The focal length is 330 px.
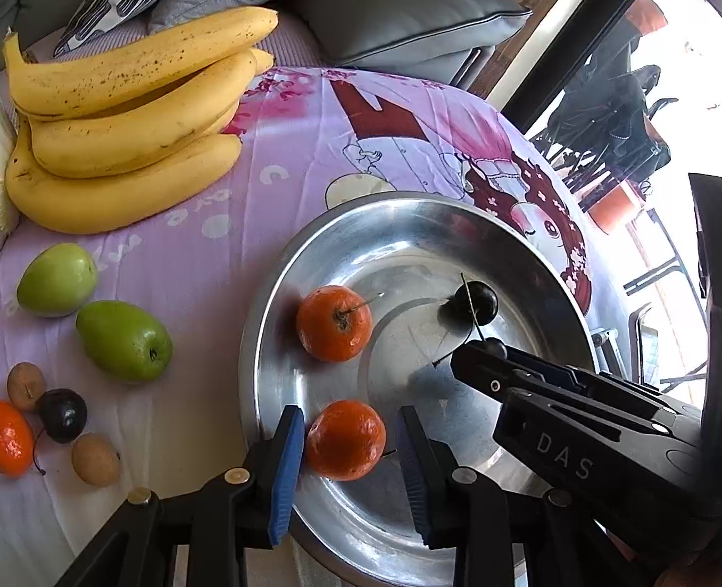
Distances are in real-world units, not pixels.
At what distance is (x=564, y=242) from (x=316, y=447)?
306 millimetres

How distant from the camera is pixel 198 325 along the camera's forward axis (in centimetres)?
15.1

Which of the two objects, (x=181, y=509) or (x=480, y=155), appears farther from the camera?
(x=480, y=155)

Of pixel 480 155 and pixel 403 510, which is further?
pixel 480 155

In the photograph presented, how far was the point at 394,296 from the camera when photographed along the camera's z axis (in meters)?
0.198

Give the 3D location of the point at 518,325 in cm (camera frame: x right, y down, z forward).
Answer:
(11.6, 2.1, 21.9)

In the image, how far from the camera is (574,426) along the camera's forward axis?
73 mm

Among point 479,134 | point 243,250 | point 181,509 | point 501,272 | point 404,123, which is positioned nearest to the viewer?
point 181,509

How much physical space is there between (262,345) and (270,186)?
0.122 m

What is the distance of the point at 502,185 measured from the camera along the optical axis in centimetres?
29.2

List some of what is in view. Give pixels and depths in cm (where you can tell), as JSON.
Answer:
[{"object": "dark cherry", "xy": [61, 414]}, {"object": "mandarin", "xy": [2, 436]}, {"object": "pink printed cloth", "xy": [295, 125], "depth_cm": 24.6}, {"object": "metal bowl", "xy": [534, 263], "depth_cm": 21.6}]

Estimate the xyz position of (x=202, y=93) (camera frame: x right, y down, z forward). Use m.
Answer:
(-0.093, -0.125, 0.155)

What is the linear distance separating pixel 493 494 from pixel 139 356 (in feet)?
0.458

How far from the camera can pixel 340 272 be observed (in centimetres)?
18.3

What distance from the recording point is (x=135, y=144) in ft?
0.443

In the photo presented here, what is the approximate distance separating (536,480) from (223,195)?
277 mm

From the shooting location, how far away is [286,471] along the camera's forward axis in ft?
0.260

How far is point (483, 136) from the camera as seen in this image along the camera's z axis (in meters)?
0.333
